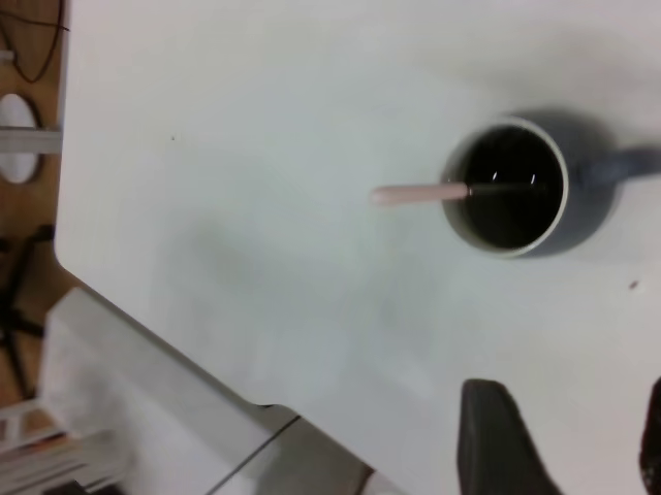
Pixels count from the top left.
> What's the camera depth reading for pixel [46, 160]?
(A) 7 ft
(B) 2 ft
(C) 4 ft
A
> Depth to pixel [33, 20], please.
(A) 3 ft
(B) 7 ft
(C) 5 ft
B
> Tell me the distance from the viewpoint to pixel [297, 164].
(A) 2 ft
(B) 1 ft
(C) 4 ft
A
